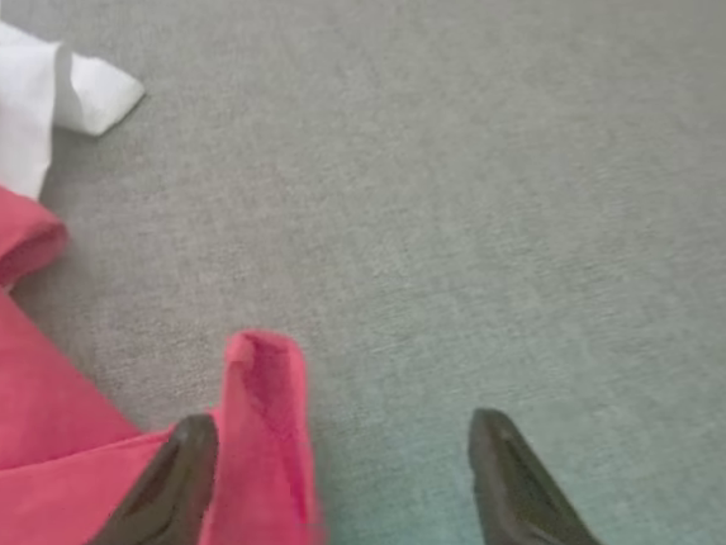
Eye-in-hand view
1. What is the depth value of the point at <582, 366> in centimeters? Leave out the unit.
16.8
2. Guess how far the point at <9, 456> is from the lens. (Unit: centimeters) Leave out the unit.
11.7
3. What depth would a depth sensor at the camera report for the point at <417, 261> in centimeters? Leave out the unit.
18.2
4. What's the z-distance of the point at <622, 117> from the camera in centimeters? Leave out the unit.
22.8
5. How far do you reckon the point at <622, 117> is from the point at <9, 456> in centimeters? Leave out the unit.
21.3
6. So how far away from us is the point at <615, 531> in this picture in centimeters? Leave out the unit.
14.4
7. How far do you reckon the point at <417, 261> is from the point at <582, 366> in centimeters? Leave out the unit.
5.3
8. camera distance: the point at <22, 318> less than the point at <640, 321>? Return a boolean.
true
